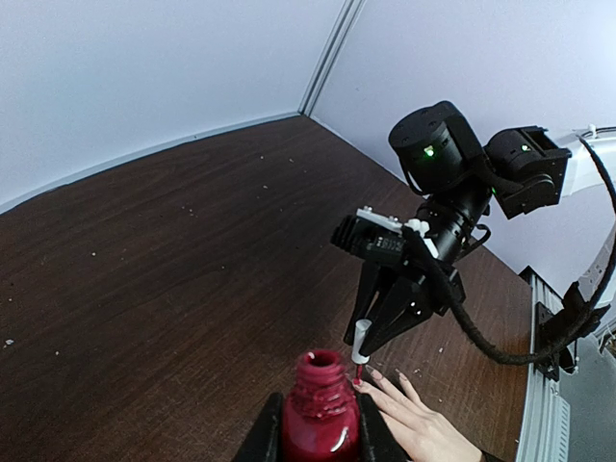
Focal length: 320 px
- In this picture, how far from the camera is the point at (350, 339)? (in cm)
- 28.6cm
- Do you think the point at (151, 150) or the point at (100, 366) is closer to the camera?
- the point at (100, 366)
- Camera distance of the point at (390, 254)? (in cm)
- 23.0cm
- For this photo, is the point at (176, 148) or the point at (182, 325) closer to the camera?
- the point at (182, 325)
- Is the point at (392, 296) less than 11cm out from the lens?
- nope
